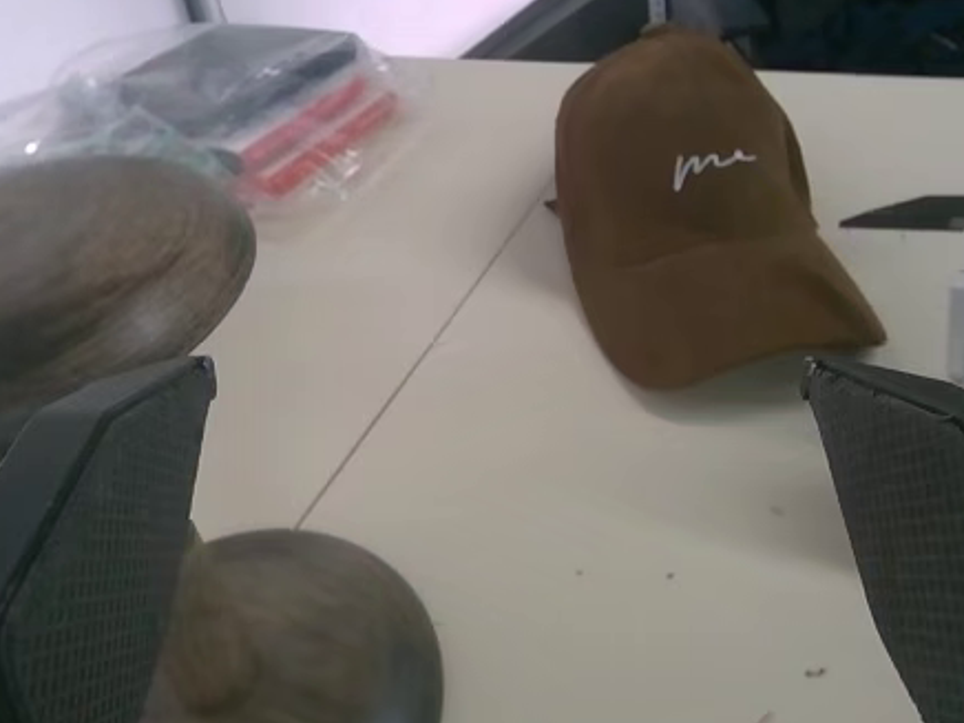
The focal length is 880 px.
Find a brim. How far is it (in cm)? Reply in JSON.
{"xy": [679, 319], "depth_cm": 41.0}
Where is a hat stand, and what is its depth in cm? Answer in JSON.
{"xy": [45, 279], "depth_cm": 17.7}
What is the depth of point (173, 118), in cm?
62.9
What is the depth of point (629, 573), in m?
0.34
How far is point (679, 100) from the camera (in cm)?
44.1
